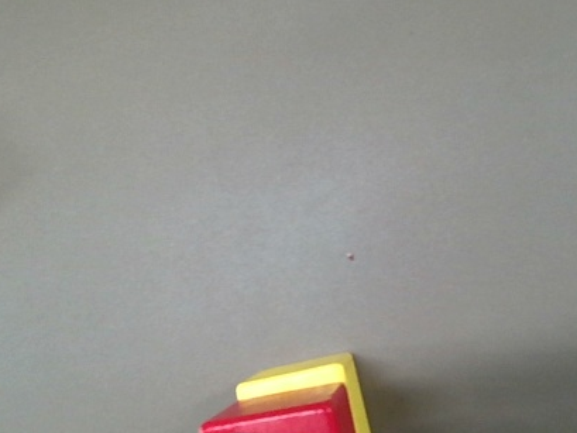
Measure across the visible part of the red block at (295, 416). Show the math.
Physical span: about 5.6 cm
Opposite edges: (207, 420), (351, 415)
Apparent span = sqrt((351 - 207)^2 + (420 - 415)^2) = 144 px
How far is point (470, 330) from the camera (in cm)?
27.1
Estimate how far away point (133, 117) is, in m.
0.31
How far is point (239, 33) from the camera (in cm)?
30.0
